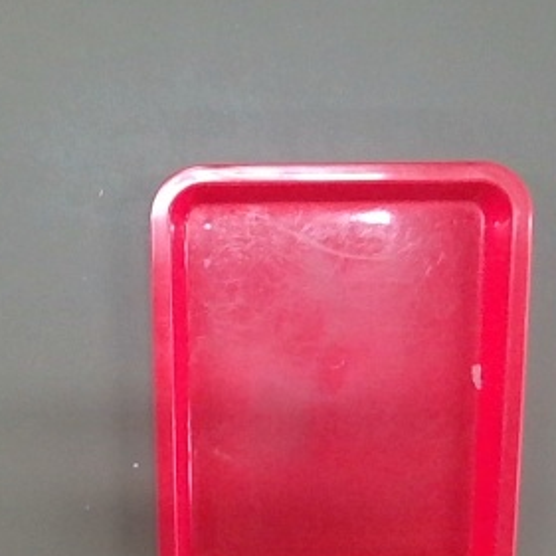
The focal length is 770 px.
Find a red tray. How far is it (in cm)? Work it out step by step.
Pixel: (341, 307)
Endpoints: (155, 394), (521, 388)
Size in the image = sqrt((521 - 155)**2 + (394 - 388)**2) = 366 px
Real size ~ 26.3 cm
Depth = focal length * real size / size in the image = 770 * 26.3 / 366 = 55.3 cm
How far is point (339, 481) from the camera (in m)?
0.59
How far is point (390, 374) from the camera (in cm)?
57.4
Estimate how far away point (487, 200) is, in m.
0.54
